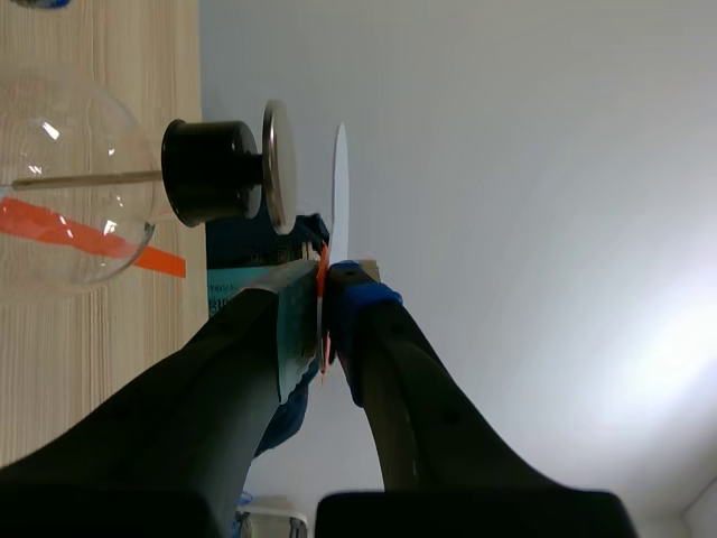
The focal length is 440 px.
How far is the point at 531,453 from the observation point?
1.821 metres

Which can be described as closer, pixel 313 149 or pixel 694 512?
pixel 313 149

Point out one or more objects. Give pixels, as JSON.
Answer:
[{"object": "disc", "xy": [277, 167]}, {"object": "paddle", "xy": [338, 191]}]

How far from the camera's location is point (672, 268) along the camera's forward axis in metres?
1.251

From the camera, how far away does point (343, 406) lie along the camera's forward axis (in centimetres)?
158.5

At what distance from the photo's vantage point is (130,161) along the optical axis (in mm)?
152

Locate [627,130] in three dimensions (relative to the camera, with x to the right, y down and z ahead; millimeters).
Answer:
(620, -322, 1024)

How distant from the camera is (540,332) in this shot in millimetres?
1380

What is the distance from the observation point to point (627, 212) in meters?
1.145

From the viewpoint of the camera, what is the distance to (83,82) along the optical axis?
294 millimetres

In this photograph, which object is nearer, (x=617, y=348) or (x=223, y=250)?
(x=223, y=250)

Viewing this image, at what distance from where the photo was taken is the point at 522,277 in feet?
4.107

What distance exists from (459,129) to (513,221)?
294mm

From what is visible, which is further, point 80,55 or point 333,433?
point 333,433

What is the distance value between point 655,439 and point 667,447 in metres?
0.098

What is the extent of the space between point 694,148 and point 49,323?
4.293ft

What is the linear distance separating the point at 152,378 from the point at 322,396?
154.2 centimetres

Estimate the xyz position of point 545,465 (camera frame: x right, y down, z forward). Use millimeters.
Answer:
(778, 863, 1883)
